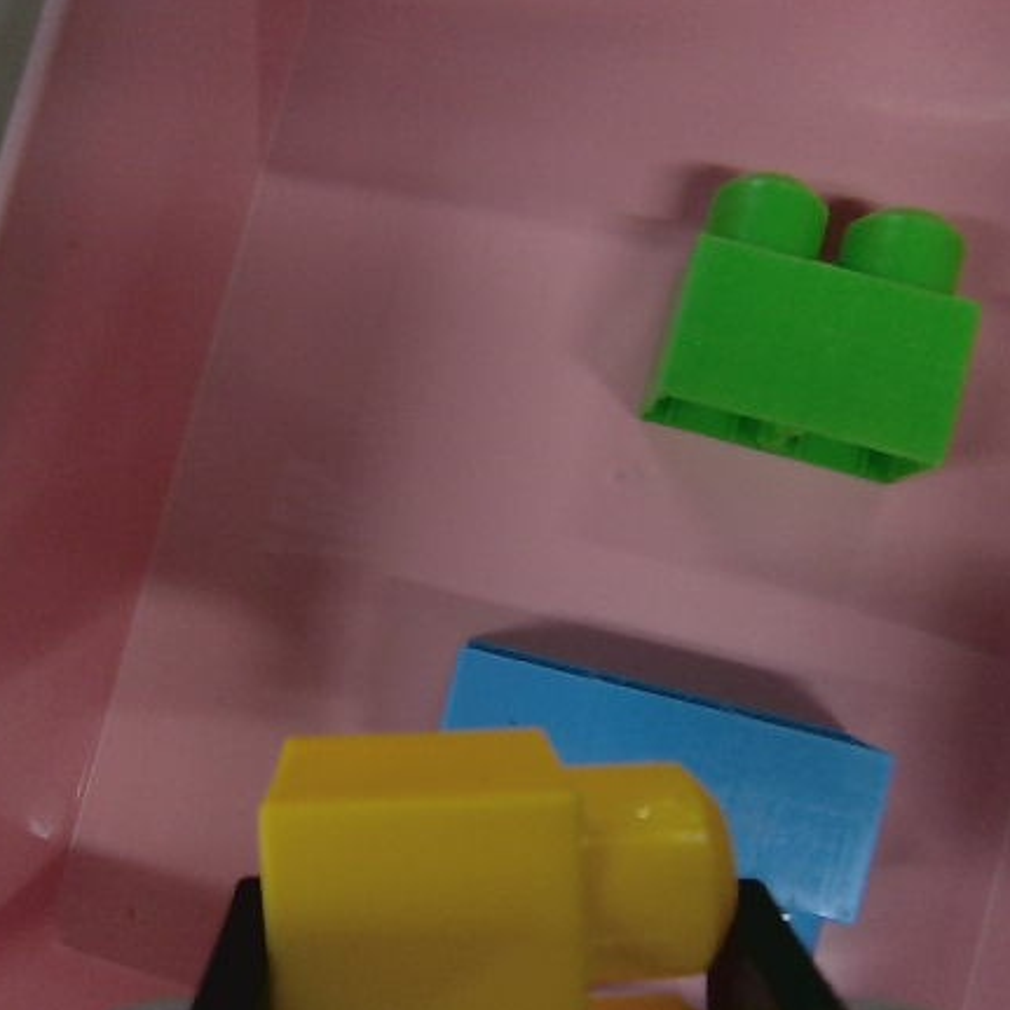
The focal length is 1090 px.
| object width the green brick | 6 cm. |
